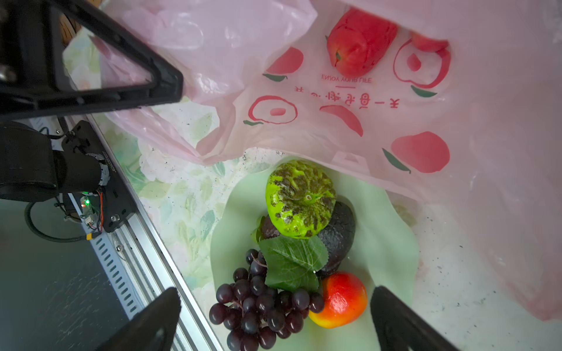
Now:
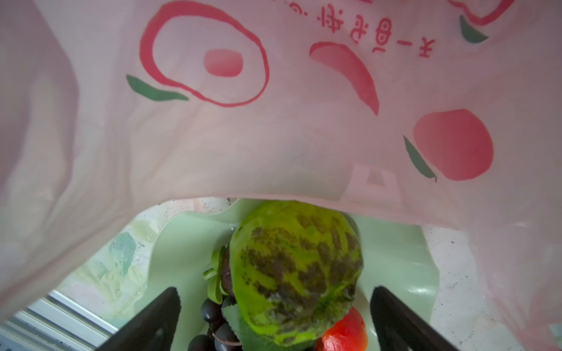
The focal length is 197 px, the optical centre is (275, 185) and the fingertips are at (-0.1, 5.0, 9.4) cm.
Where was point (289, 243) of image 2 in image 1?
[291, 166]
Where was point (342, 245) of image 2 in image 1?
[318, 174]
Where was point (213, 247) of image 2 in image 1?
[259, 212]
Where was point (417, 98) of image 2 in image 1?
[393, 129]
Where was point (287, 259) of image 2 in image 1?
[289, 171]
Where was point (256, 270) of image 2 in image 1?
[276, 176]
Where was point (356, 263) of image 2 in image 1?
[326, 185]
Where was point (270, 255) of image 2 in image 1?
[281, 169]
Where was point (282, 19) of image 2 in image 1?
[306, 98]
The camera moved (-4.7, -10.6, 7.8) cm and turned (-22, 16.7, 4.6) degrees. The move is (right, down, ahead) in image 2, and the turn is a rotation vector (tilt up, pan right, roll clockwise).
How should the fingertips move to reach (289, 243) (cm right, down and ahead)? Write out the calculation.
Match in image 1: (291, 166)
Lens distortion: small
With the camera's turn undone = (291, 166) rotated by (22, -16.7, -4.6) degrees = (225, 82)
Shift in y = 82 - 243 = -161 px
Pixels from centre = 82 - 185 = -103 px
Depth = (focal length · move down - pixels from centre · move ahead) / shift = (197 · (-10.6) - (-103) · 7.8) / (-161) = (-2088.2 - (-803.4)) / (-161) = -1284.8 / (-161) = 8.0 cm
Right of the camera ≈ 0.6 cm
Down from the camera ≈ 2.2 cm
From the fingertips = (right, down, depth) - fingertips = (0.6, 2.2, 8.0) - (-0.1, 5.0, 9.4) = (0.7, -2.8, -1.4) cm
Would closing now pinch that exact spot? no
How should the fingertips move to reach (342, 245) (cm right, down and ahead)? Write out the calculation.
Match in image 1: (318, 174)
Lens distortion: small
With the camera's turn undone = (318, 174) rotated by (22, -16.7, -4.6) degrees = (256, 92)
Shift in y = 92 - 245 = -153 px
Pixels from centre = 92 - 185 = -93 px
Depth = (focal length · move down - pixels from centre · move ahead) / shift = (197 · (-10.6) - (-93) · 7.8) / (-153) = (-2088.2 - (-725.4)) / (-153) = -1362.8 / (-153) = 8.9 cm
Right of the camera ≈ 3.0 cm
Down from the camera ≈ 2.5 cm
From the fingertips = (right, down, depth) - fingertips = (3.0, 2.5, 8.9) - (-0.1, 5.0, 9.4) = (3.1, -2.5, -0.5) cm
Would closing now pinch that exact spot? no
